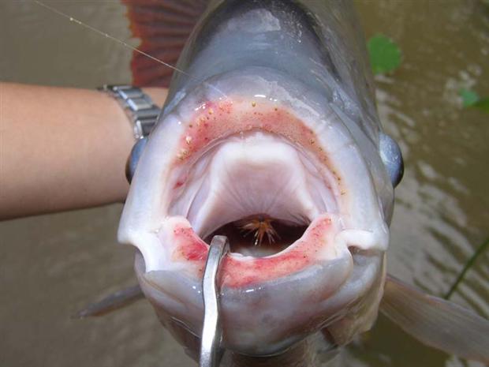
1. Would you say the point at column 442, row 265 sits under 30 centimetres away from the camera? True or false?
false
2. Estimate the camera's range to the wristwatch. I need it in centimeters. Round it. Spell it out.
sixty centimetres
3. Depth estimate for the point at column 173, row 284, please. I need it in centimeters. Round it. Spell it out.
thirty-three centimetres
